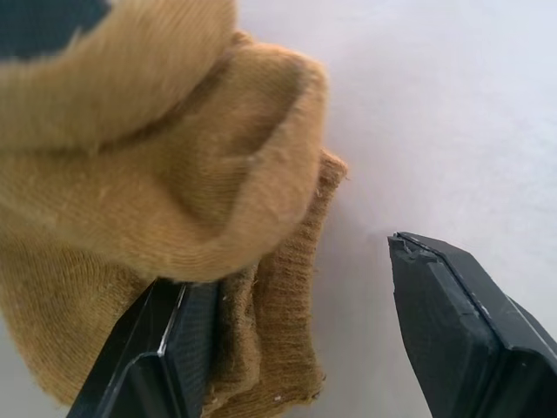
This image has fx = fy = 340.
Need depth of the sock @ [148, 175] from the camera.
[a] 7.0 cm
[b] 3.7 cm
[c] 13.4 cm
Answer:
[a] 7.0 cm
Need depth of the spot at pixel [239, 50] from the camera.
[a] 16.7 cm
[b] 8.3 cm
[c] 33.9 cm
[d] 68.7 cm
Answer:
[b] 8.3 cm
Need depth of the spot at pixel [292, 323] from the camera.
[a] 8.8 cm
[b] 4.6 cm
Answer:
[a] 8.8 cm
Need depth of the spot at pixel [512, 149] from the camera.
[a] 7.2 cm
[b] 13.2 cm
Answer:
[b] 13.2 cm
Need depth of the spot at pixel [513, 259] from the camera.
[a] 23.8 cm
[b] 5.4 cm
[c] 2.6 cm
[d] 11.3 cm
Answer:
[d] 11.3 cm
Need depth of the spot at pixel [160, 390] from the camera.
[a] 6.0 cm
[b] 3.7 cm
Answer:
[a] 6.0 cm
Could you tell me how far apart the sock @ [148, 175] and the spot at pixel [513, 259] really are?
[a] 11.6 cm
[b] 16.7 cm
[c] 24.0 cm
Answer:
[a] 11.6 cm
